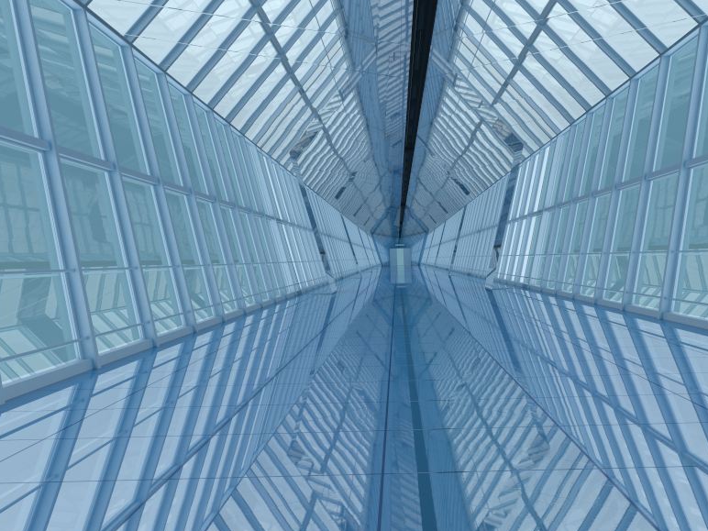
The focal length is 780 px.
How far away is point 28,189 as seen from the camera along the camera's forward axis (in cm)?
3136

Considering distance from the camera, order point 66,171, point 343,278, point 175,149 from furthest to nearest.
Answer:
1. point 343,278
2. point 66,171
3. point 175,149

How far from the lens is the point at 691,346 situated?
28.6ft

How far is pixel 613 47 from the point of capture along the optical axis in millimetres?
12348

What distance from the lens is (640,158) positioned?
29.9 m

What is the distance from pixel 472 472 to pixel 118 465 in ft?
5.87

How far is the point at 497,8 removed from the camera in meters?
8.59

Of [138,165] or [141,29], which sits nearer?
[141,29]

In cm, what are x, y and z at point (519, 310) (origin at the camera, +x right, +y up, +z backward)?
(299, -76, -1494)

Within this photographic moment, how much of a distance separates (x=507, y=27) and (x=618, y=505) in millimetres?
7251

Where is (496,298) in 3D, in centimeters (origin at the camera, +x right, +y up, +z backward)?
(332, -71, -1922)

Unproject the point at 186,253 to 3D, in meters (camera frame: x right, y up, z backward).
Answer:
(-5.39, 0.43, -26.39)

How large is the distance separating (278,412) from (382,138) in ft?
43.6

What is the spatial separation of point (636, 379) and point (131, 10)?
25.2 feet

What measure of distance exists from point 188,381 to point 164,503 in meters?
3.68

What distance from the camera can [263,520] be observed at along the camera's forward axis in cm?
352

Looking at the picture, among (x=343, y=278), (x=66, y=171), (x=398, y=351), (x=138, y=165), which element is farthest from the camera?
(x=343, y=278)

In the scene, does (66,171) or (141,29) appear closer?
(141,29)

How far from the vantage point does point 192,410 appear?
5986mm

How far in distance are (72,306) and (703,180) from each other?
25941mm

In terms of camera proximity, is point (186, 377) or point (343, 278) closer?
point (186, 377)

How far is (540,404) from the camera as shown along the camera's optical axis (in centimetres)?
573

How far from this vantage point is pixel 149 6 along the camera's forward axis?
32.5 ft
